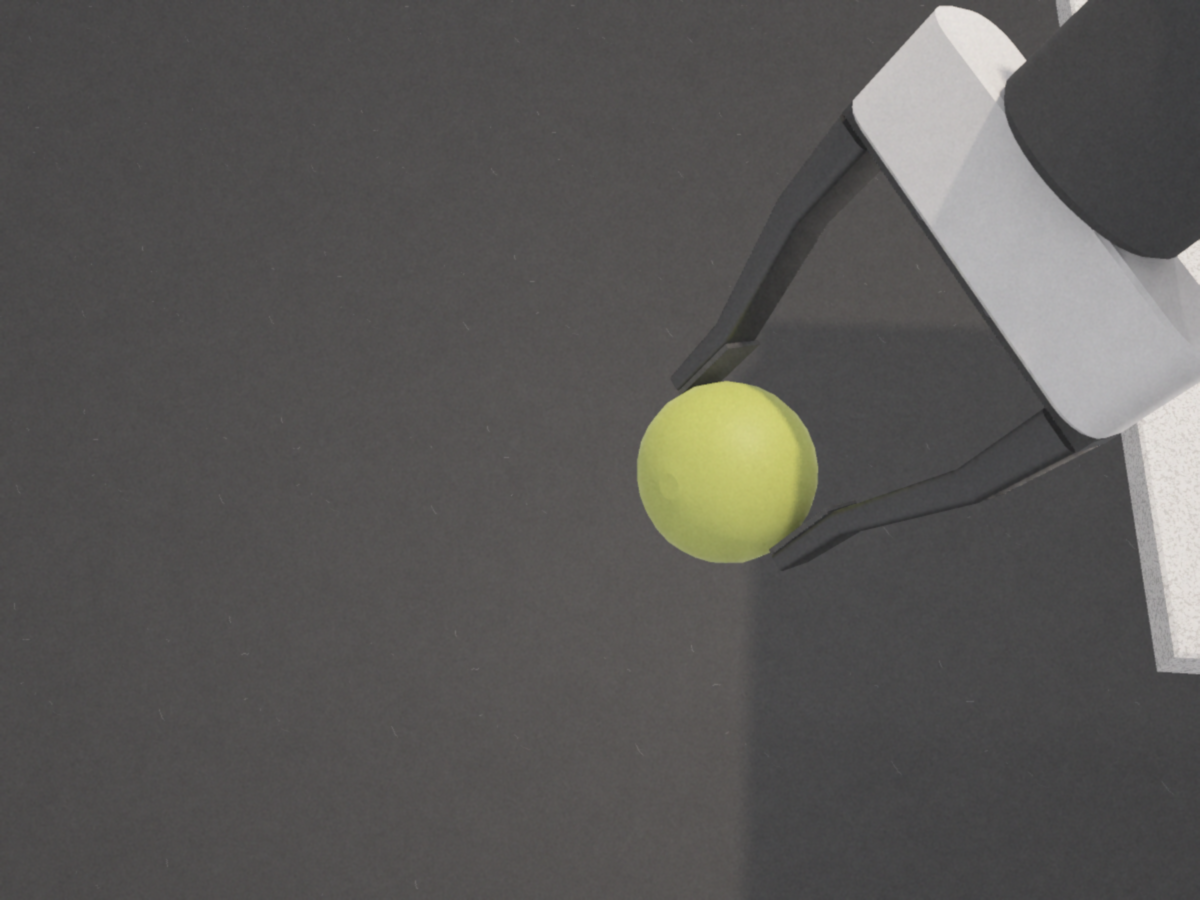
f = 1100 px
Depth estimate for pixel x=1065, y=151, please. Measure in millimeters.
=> 262
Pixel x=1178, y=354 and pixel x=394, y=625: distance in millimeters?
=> 1314
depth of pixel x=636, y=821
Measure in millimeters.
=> 1339
